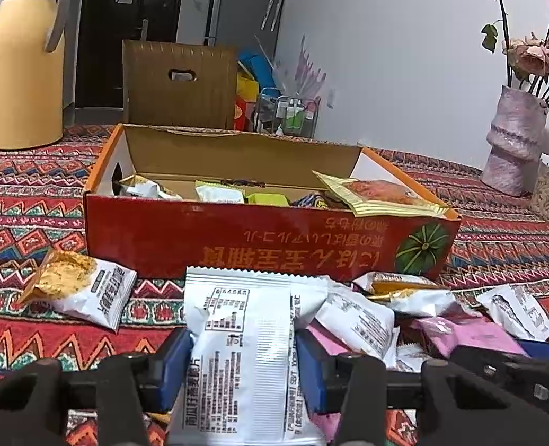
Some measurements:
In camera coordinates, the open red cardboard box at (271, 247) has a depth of 30.6 cm.
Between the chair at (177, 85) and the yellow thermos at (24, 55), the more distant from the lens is the chair.
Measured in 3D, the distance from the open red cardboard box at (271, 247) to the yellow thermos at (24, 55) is 48.6 cm.
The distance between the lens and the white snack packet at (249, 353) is 12.6 cm.
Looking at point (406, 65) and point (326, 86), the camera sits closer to point (406, 65).
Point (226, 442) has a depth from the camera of 11.1 cm.
